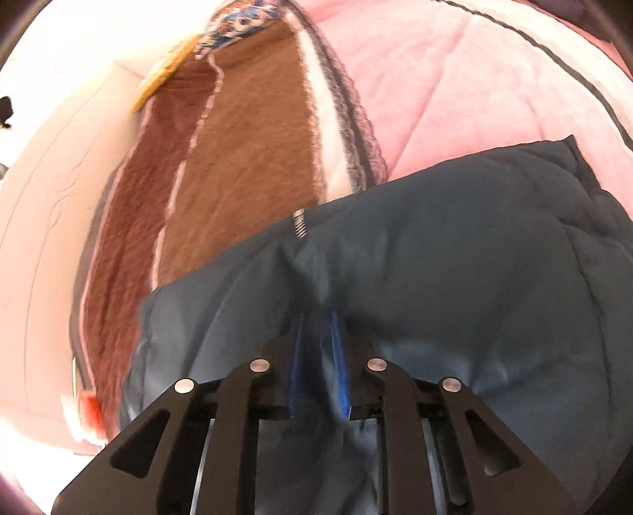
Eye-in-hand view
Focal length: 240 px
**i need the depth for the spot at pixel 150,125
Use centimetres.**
53 centimetres

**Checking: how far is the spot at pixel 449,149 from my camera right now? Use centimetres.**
15 centimetres

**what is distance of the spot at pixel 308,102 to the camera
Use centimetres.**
25 centimetres

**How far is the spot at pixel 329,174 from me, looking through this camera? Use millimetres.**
196 millimetres

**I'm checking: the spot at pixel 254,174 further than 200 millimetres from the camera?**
yes

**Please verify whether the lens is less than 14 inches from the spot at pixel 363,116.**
yes

